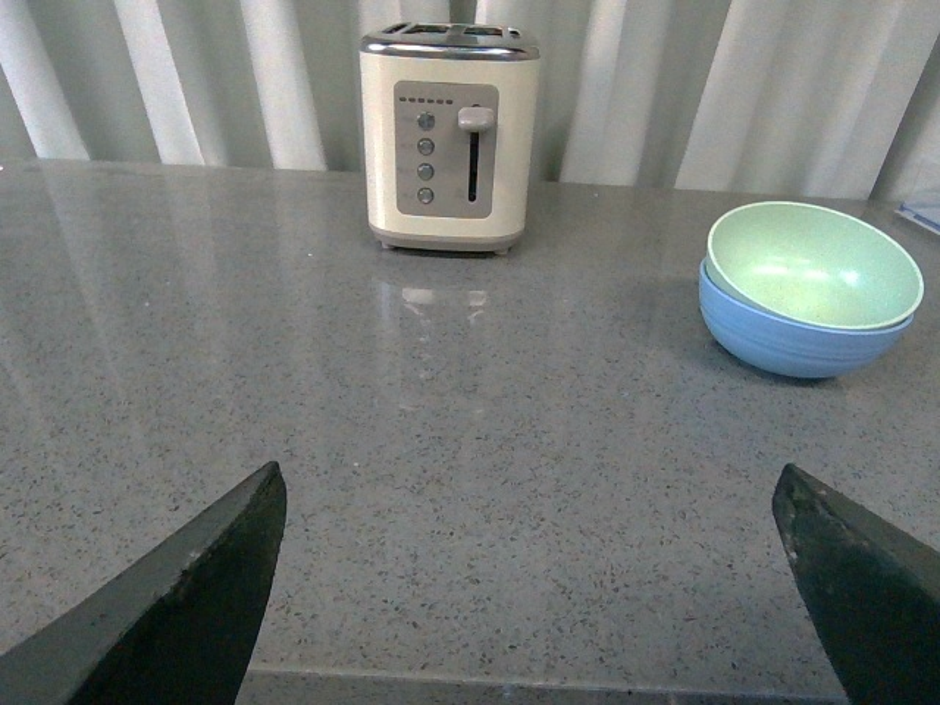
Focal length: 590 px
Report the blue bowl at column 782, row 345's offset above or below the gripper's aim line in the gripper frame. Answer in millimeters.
104 millimeters down
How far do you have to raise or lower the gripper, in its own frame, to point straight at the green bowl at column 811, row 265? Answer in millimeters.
87 millimeters down
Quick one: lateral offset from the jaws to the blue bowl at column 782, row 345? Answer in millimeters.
186 millimeters to the right
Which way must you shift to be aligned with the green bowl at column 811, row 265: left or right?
right
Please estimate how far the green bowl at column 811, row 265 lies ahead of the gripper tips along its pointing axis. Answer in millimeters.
336 millimeters
